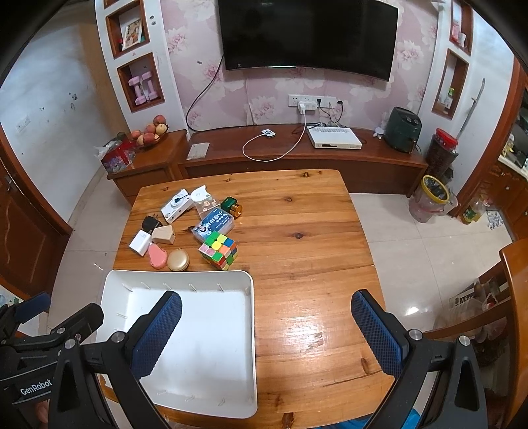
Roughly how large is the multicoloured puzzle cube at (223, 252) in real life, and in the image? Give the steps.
Physical size: about 7.1 cm
Edges: (205, 240), (233, 260)
Size in pixels = sqrt((233 - 205)^2 + (260 - 240)^2) = 34 px
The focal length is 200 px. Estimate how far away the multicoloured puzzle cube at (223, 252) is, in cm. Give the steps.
Distance from the camera = focal length * physical size / size in pixels = 200 * 7.1 / 34 = 41.8 cm
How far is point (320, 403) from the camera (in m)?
0.26
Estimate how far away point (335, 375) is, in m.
0.29
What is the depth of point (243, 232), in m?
0.47
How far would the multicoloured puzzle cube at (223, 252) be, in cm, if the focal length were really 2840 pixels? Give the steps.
Distance from the camera = focal length * physical size / size in pixels = 2840 * 7.1 / 34 = 593.1 cm
